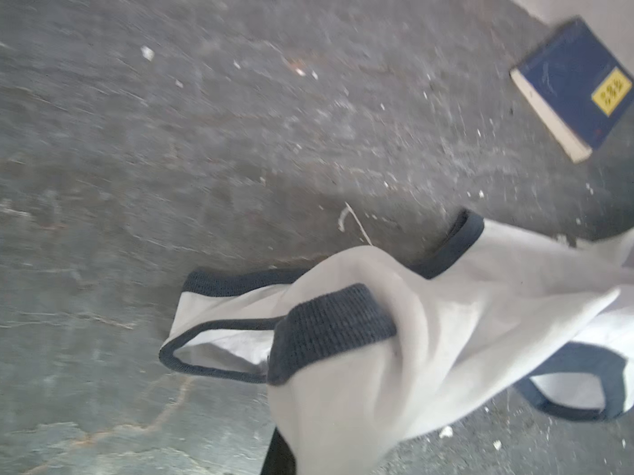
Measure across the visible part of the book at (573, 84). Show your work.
Physical size ≈ 12.8 cm
Edge pixels: (541, 47), (611, 128)
Apparent size = √((611 − 541)² + (128 − 47)²) = 107 px
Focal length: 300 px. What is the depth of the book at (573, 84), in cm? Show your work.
Depth = focal length × physical size ÷ apparent size = 300 × 12.8 ÷ 107 = 35.9 cm
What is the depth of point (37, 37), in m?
0.22
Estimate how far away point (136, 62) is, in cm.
23.9
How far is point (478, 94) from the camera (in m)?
0.34
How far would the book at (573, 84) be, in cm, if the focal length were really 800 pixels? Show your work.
Depth = focal length × physical size ÷ apparent size = 800 × 12.8 ÷ 107 = 95.7 cm
